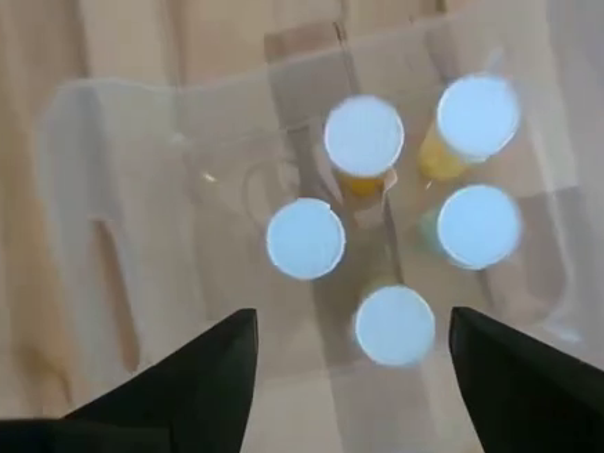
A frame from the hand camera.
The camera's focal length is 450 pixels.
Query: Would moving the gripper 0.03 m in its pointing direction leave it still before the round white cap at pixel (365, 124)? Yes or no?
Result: Yes.
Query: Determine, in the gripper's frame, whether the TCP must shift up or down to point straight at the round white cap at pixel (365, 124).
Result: Up.
